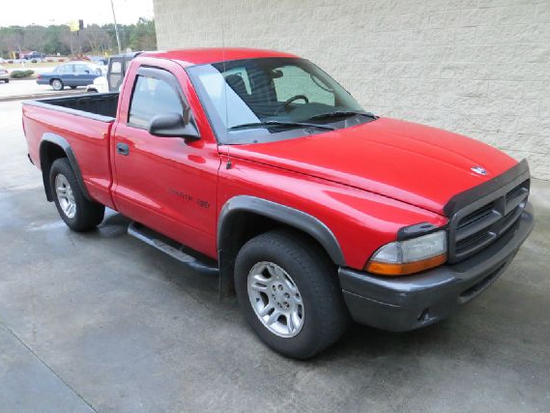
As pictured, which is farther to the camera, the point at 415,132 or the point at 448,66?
the point at 448,66

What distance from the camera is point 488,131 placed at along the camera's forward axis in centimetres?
687

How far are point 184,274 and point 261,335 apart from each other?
4.42 ft

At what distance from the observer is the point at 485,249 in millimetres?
2881

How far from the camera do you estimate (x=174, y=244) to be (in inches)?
160

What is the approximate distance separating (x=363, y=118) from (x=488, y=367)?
2021 mm

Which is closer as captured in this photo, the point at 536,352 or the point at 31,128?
the point at 536,352

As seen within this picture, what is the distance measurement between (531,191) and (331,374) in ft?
14.5

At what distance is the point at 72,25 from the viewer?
2954 centimetres

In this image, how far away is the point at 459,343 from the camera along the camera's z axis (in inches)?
126

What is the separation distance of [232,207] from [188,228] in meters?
0.67

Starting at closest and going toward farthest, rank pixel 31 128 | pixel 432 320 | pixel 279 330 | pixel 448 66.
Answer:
pixel 432 320
pixel 279 330
pixel 31 128
pixel 448 66

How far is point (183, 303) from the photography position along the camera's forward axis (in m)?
3.82

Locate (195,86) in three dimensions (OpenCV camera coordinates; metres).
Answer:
(-0.57, -0.86, 3.48)

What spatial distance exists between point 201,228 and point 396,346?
1548 millimetres

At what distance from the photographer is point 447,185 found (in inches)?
105

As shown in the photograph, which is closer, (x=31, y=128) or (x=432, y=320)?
(x=432, y=320)

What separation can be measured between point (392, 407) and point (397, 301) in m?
0.66

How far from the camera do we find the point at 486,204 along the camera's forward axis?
108 inches

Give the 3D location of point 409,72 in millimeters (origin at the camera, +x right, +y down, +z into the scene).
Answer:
(2045, -2047, 7437)

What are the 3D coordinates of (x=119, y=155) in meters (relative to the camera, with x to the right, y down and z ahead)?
(-1.32, -0.43, 4.11)

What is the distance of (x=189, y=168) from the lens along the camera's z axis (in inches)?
133

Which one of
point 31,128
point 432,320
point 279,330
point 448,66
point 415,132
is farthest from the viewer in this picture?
point 448,66
